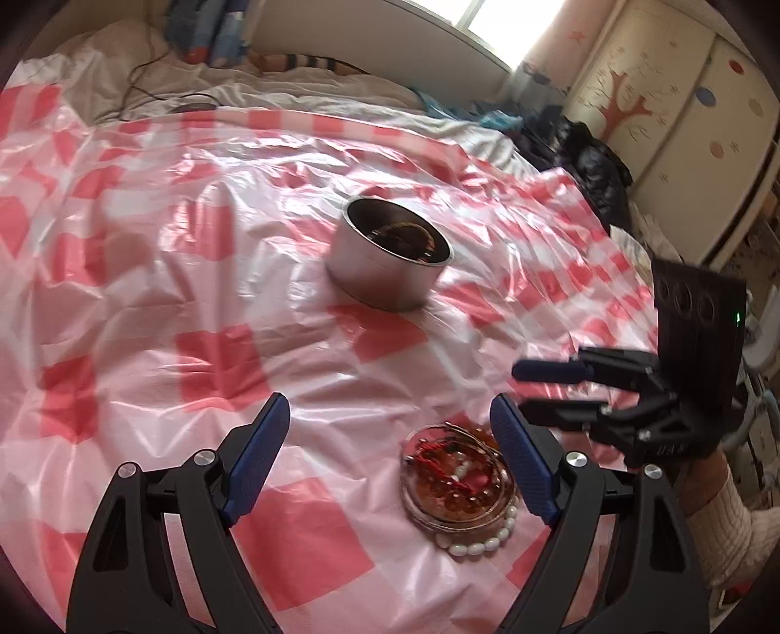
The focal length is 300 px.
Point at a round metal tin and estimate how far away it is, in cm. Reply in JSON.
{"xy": [390, 254], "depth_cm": 20.4}
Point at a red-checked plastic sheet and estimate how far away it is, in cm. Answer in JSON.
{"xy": [205, 351], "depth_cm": 15.6}
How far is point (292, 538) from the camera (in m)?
0.100
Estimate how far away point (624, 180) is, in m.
0.932
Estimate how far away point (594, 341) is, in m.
0.326
